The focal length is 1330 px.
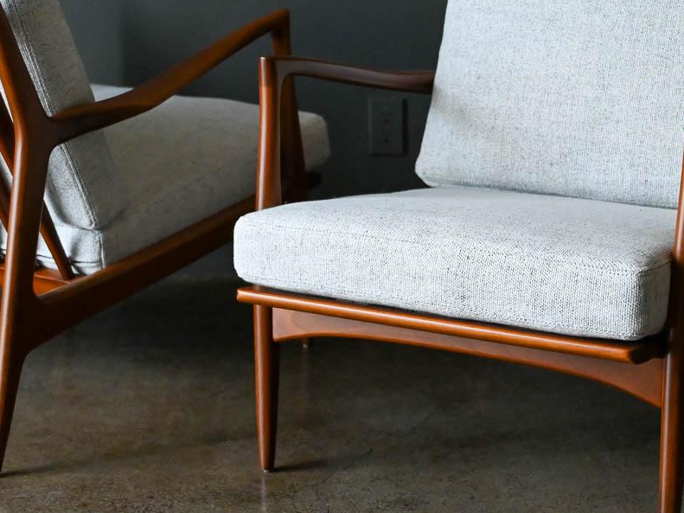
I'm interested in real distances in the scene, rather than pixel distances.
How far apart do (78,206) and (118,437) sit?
385 millimetres

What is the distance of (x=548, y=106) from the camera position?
6.72 feet

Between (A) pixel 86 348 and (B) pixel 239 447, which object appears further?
(A) pixel 86 348

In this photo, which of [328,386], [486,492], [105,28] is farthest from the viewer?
[105,28]

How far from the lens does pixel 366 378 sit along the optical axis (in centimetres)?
239

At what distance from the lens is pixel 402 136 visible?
299cm

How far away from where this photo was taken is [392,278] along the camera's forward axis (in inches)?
67.3

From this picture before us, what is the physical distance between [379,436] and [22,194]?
26.6 inches

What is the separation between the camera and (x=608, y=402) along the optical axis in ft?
7.39

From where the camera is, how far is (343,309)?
177cm

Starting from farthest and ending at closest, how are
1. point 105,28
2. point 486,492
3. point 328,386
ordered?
1. point 105,28
2. point 328,386
3. point 486,492

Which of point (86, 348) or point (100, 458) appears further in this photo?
point (86, 348)

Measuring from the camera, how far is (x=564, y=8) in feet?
6.74

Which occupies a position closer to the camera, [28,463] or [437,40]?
[28,463]

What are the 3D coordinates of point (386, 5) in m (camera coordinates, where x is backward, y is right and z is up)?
(-2.93, 0.10, 0.55)

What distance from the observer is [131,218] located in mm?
2098

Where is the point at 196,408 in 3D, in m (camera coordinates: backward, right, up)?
(-2.26, -0.25, -0.26)

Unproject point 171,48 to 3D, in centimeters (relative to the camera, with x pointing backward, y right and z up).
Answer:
(-296, -38, 46)

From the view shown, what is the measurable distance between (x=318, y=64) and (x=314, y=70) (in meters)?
0.01

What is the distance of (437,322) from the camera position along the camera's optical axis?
170cm

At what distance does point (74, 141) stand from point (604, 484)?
0.92 m

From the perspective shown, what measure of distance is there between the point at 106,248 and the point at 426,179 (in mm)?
533

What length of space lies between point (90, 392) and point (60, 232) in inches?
14.8
